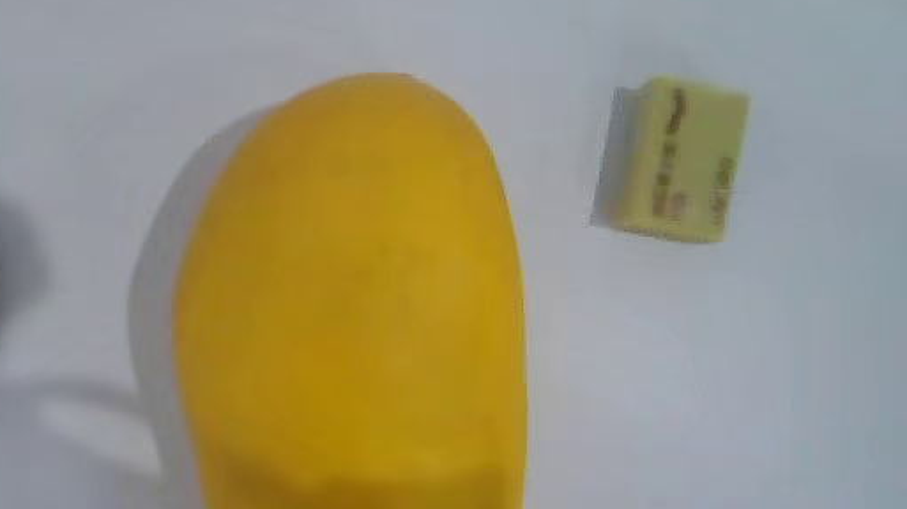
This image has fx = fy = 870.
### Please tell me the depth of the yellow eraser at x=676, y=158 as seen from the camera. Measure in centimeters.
18.3 centimeters

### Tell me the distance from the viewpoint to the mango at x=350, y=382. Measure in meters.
0.142 meters

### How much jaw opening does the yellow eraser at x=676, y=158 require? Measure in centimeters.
2.1 centimeters

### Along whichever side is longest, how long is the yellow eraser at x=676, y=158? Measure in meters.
0.032 meters

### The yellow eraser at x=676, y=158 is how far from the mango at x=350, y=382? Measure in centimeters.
9.2 centimeters

